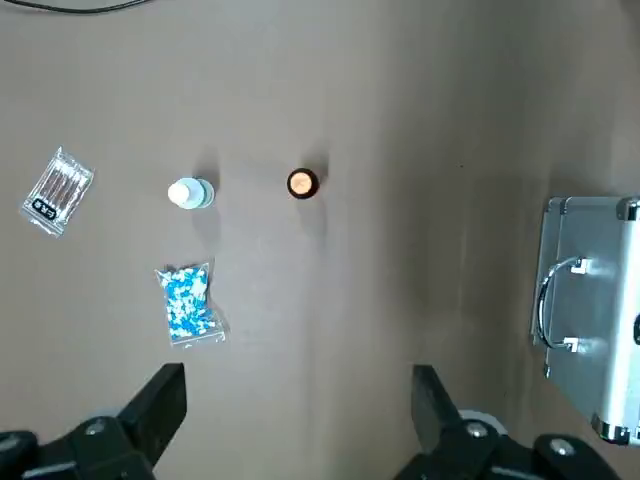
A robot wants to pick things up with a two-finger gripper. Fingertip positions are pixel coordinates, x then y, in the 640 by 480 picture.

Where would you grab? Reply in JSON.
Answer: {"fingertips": [[294, 204], [309, 167]]}

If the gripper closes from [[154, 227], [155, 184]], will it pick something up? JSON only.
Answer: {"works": false, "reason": "misses"}

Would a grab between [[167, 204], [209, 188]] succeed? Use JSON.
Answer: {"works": true}

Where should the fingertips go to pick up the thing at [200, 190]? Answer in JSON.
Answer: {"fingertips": [[188, 170], [189, 214]]}

